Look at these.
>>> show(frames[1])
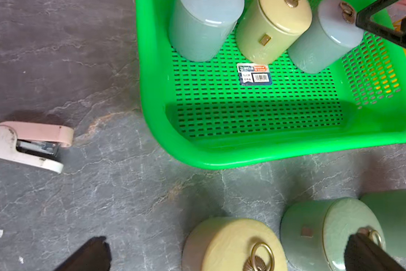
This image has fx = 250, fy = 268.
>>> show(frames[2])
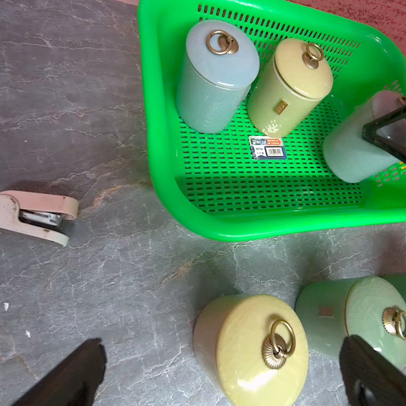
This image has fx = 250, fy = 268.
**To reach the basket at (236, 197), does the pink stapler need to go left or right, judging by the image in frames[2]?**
Right.

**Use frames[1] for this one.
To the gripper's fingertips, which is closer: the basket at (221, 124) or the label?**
The basket.

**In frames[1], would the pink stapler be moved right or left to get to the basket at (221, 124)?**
Right.

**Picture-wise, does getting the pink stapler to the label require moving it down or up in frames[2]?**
Up.

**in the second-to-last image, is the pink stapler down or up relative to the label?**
Down.

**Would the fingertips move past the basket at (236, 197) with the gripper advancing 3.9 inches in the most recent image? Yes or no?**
No.

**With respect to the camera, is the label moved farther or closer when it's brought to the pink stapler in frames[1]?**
Closer.

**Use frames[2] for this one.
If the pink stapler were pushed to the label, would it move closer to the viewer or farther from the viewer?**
Farther.

